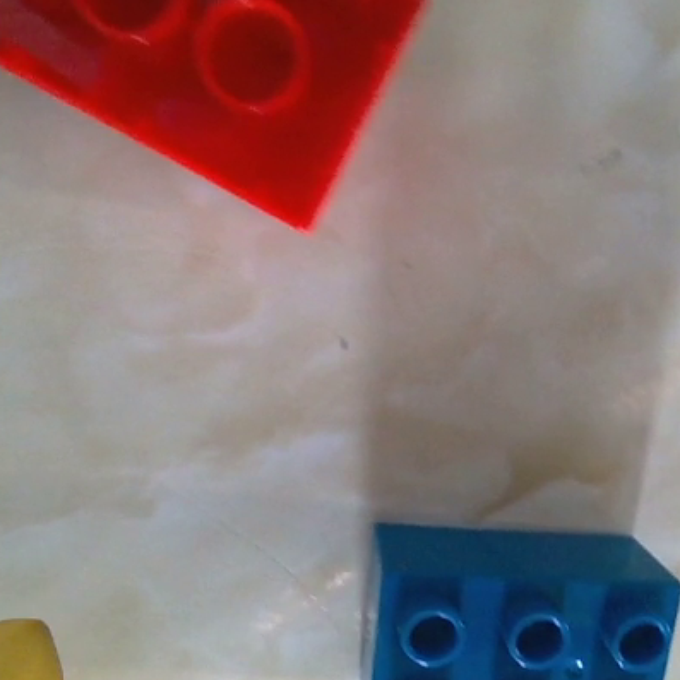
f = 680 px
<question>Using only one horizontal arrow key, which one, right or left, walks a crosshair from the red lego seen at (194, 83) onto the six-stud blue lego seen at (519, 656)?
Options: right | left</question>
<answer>right</answer>
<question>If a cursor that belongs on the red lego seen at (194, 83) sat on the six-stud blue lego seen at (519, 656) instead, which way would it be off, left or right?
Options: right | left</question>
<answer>right</answer>
